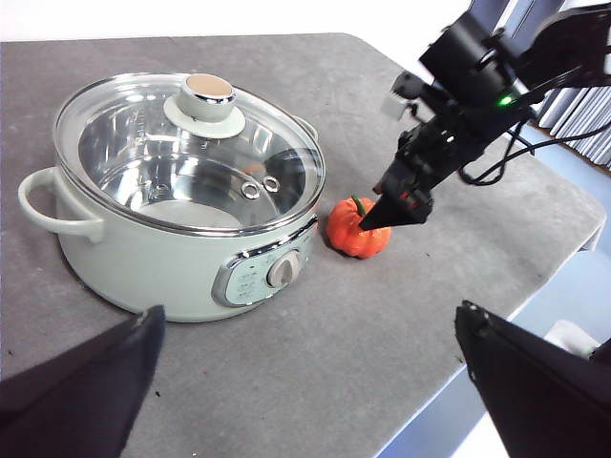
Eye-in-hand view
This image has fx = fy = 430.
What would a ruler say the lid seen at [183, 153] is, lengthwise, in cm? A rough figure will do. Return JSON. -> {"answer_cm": 24}
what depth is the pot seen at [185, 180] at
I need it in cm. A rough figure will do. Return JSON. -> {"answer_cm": 51}
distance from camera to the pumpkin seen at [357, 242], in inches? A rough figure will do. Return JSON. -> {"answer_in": 21}
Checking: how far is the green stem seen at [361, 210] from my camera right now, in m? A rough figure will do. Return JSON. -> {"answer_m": 0.53}
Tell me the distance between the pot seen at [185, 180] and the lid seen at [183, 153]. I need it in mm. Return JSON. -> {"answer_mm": 39}
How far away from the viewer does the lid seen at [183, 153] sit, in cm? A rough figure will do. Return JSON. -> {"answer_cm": 49}
